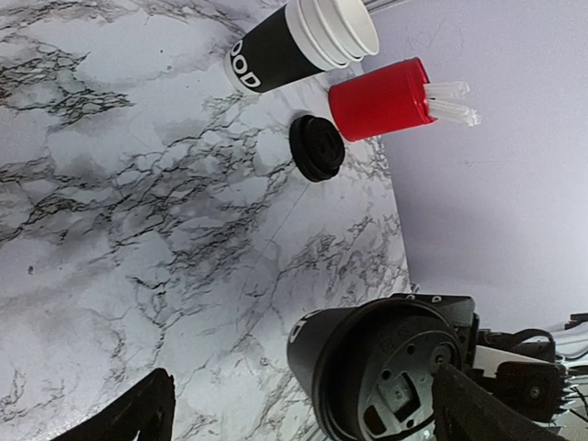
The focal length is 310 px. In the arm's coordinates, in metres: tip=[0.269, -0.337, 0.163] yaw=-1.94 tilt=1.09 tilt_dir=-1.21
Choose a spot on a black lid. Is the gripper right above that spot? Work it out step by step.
Black lid: pixel (317, 147)
Going straight down, the gripper lands at: (119, 333)
Gap right in the image ≈ 0.208 m
Gap up in the image ≈ 0.202 m
Image right, in the arm's axes = (cos(yaw), sin(yaw)) = (cos(-1.94), sin(-1.94)) = (-0.361, -0.933)
Image up, in the arm's axes = (-sin(yaw), cos(yaw)) = (0.933, -0.361)
Move = gap right · image right + gap up · image up = 0.208 · (-0.361, -0.933) + 0.202 · (0.933, -0.361) = (0.113, -0.267) m
New position = tip + move = (0.269, -0.337) + (0.113, -0.267) = (0.382, -0.604) m
Length of the move = √(0.113² + (-0.267)²) = 0.290 m
Lined up (within 0.02 m)? 0.290 ≥ 0.02, so no
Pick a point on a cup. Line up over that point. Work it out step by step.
Cup: pixel (382, 101)
Going straight down, the gripper lands at: (119, 333)
Gap right in the image ≈ 0.300 m
Gap up in the image ≈ 0.299 m
Image right, in the arm's axes = (cos(yaw), sin(yaw)) = (cos(-1.94), sin(-1.94)) = (-0.361, -0.933)
Image up, in the arm's axes = (-sin(yaw), cos(yaw)) = (0.933, -0.361)
Move = gap right · image right + gap up · image up = 0.300 · (-0.361, -0.933) + 0.299 · (0.933, -0.361) = (0.171, -0.388) m
New position = tip + move = (0.269, -0.337) + (0.171, -0.388) = (0.440, -0.725) m
Length of the move = √(0.171² + (-0.388)²) = 0.424 m
Lined up before moving (within 0.02 m)? 0.424 ≥ 0.02, so no
